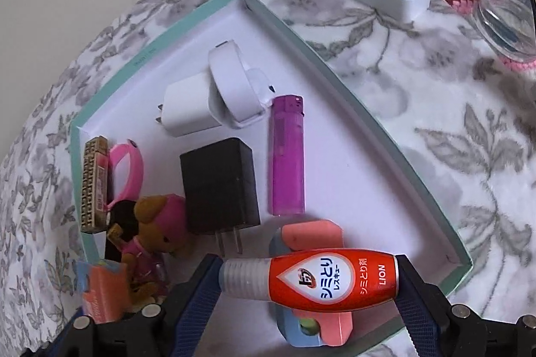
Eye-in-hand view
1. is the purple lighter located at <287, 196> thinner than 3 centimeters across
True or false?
true
